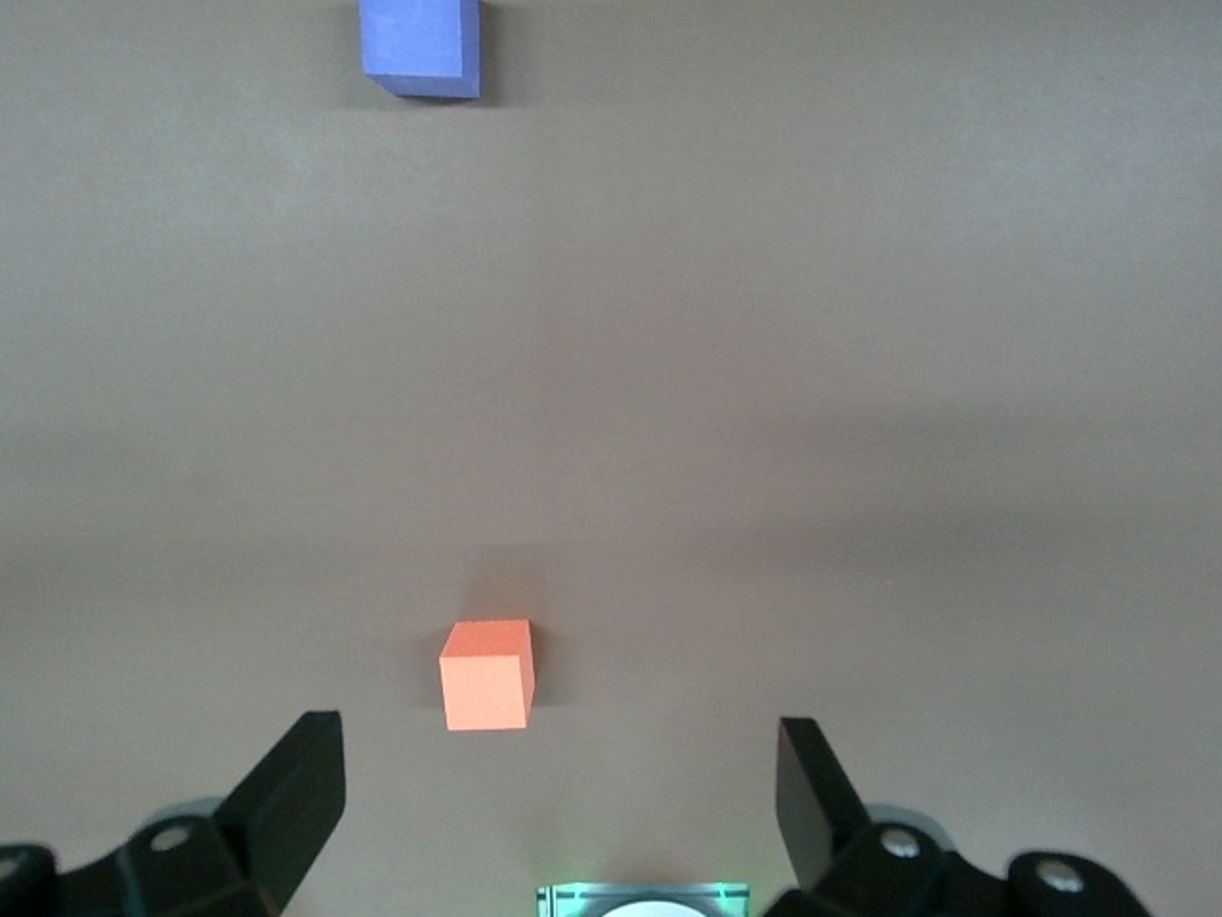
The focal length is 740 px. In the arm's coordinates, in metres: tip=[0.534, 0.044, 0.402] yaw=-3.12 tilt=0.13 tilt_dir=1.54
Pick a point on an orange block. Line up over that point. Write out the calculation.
Orange block: pixel (485, 658)
Spot straight below the gripper: (599, 409)
Gap right in the picture ≈ -0.086 m
Gap up in the picture ≈ -0.178 m
Picture right, in the arm's axes = (cos(yaw), sin(yaw)) = (cos(-3.12), sin(-3.12)) = (-1.000, -0.022)
Picture up, in the arm's axes = (-sin(yaw), cos(yaw)) = (0.022, -1.000)
Move = gap right × picture right + gap up × picture up = -0.086 × (-1.000, -0.022) + (-0.178) × (0.022, -1.000) = (0.082, 0.180) m
New position = tip + move = (0.534, 0.044) + (0.082, 0.180) = (0.616, 0.224) m
Length of the move = √(0.082² + 0.180²) = 0.198 m
Already lined up (within 0.02 m)? 0.198 ≥ 0.02, so no
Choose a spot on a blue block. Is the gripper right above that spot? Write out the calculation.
Blue block: pixel (417, 42)
Spot straight below the gripper: (599, 409)
Gap right in the picture ≈ -0.105 m
Gap up in the picture ≈ 0.234 m
Picture right, in the arm's axes = (cos(yaw), sin(yaw)) = (cos(-3.12), sin(-3.12)) = (-1.000, -0.022)
Picture up, in the arm's axes = (-sin(yaw), cos(yaw)) = (0.022, -1.000)
Move = gap right × picture right + gap up × picture up = -0.105 × (-1.000, -0.022) + 0.234 × (0.022, -1.000) = (0.110, -0.232) m
New position = tip + move = (0.534, 0.044) + (0.110, -0.232) = (0.644, -0.188) m
Length of the move = √(0.110² + (-0.232)²) = 0.257 m
Lined up (within 0.02 m)? 0.257 ≥ 0.02, so no
